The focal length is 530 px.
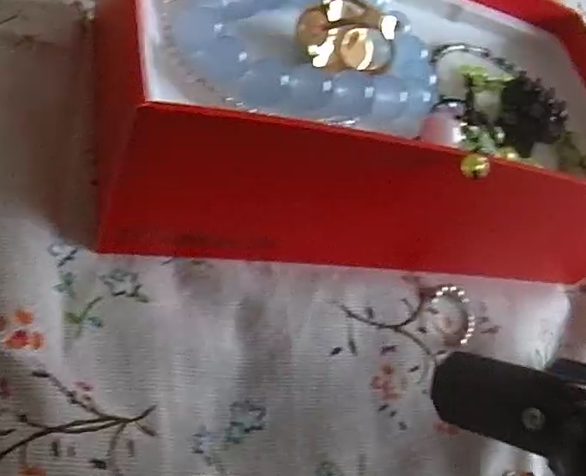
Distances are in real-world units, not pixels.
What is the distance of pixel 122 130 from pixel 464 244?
0.342 ft

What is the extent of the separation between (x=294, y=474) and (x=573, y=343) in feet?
0.395

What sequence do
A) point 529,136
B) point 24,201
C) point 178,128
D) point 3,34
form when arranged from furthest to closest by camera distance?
point 529,136, point 3,34, point 24,201, point 178,128

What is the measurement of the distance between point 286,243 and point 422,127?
4.9 cm

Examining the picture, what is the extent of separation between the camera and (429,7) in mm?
200

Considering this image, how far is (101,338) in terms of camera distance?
0.138m

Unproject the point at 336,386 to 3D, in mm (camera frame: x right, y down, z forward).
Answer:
(12, 38, 158)

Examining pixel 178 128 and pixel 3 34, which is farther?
pixel 3 34

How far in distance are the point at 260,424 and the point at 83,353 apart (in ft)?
0.149

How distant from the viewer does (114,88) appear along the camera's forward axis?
0.141m

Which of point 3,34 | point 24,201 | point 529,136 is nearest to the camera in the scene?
point 24,201

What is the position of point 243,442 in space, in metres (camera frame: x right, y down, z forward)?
(-0.011, 0.048, 0.141)

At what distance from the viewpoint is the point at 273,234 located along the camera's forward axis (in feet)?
0.516

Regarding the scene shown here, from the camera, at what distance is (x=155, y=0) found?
15.3 cm

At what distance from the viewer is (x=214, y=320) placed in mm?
153

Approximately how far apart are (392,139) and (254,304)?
5.6cm

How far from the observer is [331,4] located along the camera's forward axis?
0.165 metres

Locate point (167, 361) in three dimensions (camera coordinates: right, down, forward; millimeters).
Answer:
(-29, 29, 143)

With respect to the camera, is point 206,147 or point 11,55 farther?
point 11,55

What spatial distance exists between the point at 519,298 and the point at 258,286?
9.5 centimetres

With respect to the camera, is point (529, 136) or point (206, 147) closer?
point (206, 147)

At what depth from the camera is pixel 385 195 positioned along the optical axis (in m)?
0.151

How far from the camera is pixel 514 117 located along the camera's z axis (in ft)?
0.617
